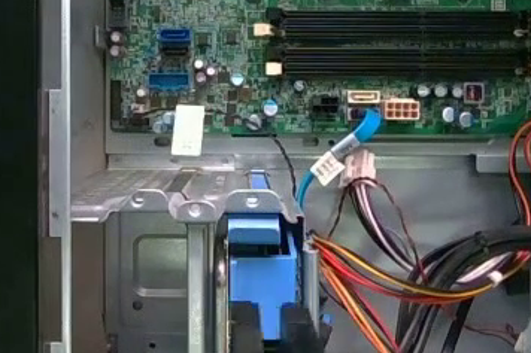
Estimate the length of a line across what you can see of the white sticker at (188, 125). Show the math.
Physical span ≈ 2.4 cm
Endpoints: (186, 155), (190, 104)
Apparent span = sqrt((190 - 186)^2 + (155 - 104)^2) = 51 px
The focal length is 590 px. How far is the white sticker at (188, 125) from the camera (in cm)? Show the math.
Distance = focal length * physical span / apparent span = 590 * 2.4 / 51 = 27.8 cm
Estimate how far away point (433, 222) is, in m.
0.335
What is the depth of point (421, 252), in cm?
33.5
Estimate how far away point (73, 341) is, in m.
0.179
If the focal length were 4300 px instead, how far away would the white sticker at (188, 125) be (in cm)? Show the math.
Distance = focal length * physical span / apparent span = 4300 * 2.4 / 51 = 202.4 cm
